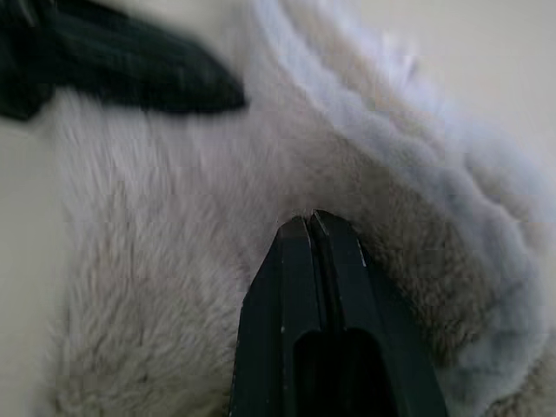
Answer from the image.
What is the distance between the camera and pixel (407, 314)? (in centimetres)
6.1 centimetres.
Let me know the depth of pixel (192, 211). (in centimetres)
9.0 centimetres.
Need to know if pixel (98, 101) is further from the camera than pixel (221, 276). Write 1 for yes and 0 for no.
1
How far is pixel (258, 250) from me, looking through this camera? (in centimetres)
The depth is 8.5 centimetres.
